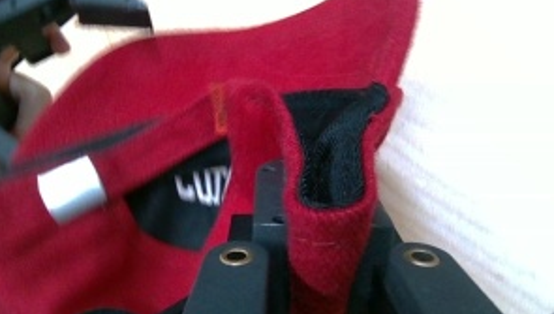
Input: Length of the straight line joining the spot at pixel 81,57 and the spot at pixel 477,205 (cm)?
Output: Approximately 43.0 centimeters.
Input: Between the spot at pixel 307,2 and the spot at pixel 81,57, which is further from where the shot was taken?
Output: The spot at pixel 81,57.
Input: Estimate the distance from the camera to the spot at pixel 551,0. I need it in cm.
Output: Approximately 23.5 centimeters.
